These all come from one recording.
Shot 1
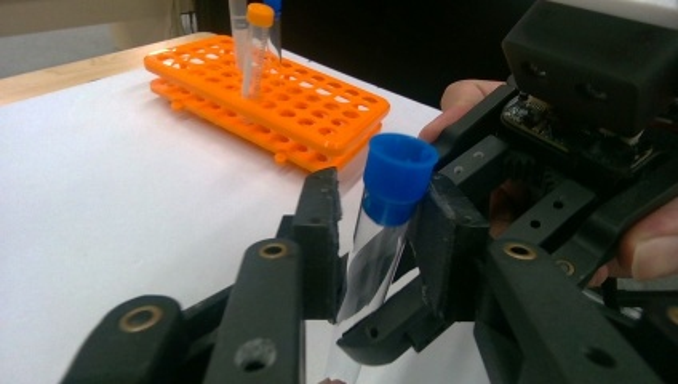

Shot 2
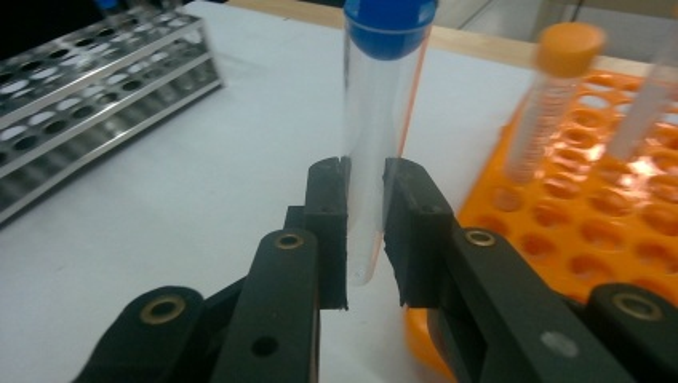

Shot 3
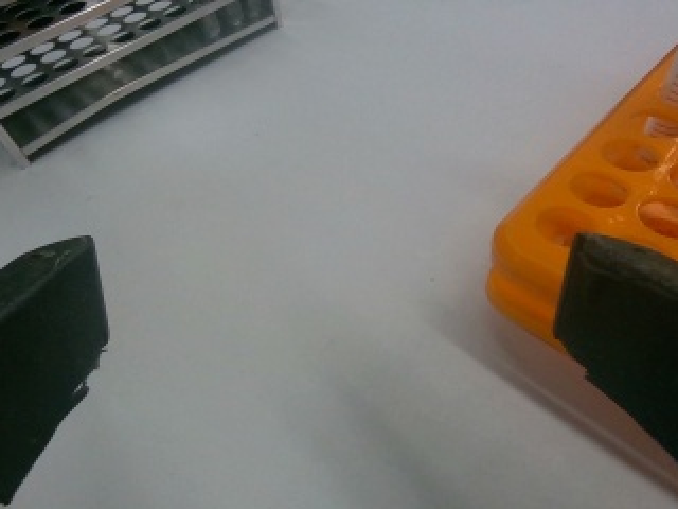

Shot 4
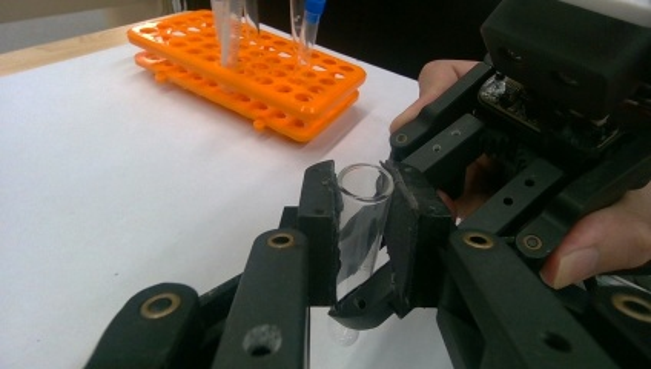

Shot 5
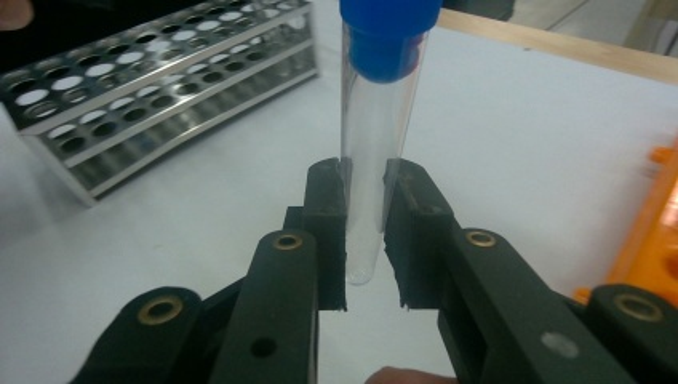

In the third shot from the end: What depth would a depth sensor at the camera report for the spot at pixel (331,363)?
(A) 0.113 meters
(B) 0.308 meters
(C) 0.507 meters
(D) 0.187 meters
D
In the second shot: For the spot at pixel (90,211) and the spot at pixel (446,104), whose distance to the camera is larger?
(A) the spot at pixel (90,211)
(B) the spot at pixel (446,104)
B
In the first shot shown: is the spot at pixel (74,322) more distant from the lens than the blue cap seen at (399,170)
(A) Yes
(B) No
A
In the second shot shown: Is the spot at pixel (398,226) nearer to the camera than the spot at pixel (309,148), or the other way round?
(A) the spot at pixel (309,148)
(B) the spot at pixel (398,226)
B
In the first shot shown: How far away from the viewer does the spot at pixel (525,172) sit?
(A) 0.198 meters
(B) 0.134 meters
B
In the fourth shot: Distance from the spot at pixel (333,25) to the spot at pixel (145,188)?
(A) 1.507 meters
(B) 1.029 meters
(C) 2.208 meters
B
